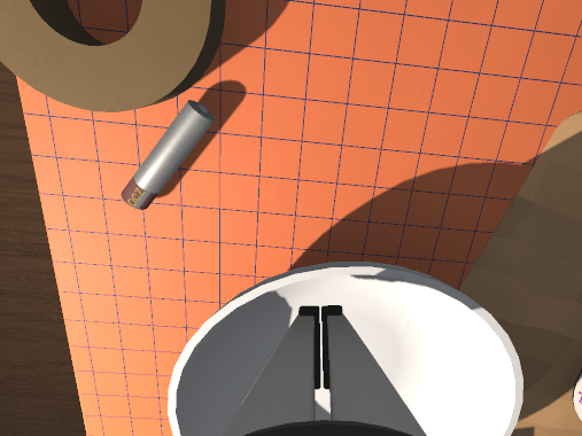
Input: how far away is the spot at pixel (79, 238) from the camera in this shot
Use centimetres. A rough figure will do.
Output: 16 cm
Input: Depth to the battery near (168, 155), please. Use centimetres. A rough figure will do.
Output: 13 cm
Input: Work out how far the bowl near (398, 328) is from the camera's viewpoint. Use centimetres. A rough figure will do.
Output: 16 cm
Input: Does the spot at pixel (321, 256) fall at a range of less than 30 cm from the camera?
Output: yes
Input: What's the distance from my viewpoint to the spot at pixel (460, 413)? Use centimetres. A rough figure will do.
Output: 16 cm
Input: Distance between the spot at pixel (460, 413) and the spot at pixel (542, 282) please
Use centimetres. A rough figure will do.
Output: 7 cm
